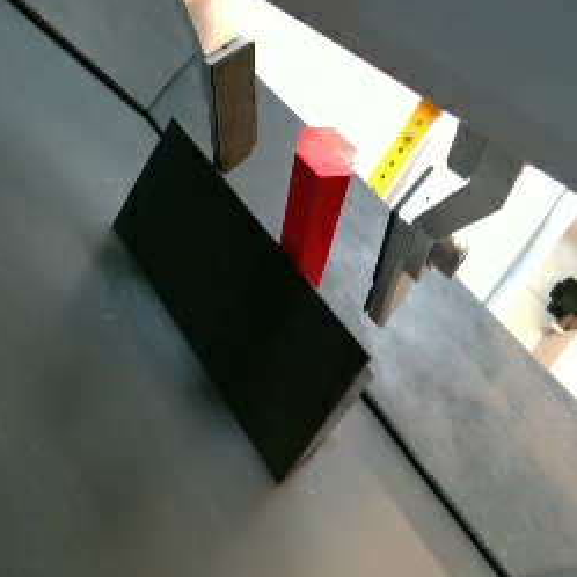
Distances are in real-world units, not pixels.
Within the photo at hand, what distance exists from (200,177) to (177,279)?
3.4 centimetres

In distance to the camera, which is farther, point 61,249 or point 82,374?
point 61,249

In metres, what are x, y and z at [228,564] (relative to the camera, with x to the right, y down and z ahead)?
(-0.015, 0.051, 0.089)

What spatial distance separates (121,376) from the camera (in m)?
0.10

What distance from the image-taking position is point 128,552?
0.07 m

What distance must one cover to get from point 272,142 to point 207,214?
0.37m

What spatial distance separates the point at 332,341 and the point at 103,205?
0.13m

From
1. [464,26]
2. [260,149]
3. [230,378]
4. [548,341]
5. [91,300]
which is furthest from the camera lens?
[548,341]

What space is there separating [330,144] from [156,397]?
0.08 m

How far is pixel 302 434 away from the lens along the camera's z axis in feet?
0.43

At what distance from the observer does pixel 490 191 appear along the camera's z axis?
0.09 metres

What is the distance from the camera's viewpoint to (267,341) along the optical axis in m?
0.14

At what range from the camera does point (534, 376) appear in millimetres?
404

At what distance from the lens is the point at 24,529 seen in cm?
5.9

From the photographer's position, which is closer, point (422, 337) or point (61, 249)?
point (61, 249)

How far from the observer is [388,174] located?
546 millimetres

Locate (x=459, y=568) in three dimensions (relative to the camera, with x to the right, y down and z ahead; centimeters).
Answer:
(10.9, 13.4, 23.1)

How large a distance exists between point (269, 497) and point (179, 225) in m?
0.09

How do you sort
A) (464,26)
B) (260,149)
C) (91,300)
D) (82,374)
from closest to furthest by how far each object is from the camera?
(464,26) → (82,374) → (91,300) → (260,149)

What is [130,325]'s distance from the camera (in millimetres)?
125

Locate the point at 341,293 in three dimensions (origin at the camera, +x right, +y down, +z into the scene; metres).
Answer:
(0.058, 0.004, 0.398)

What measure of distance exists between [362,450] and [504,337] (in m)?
0.27

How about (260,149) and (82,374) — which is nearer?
(82,374)
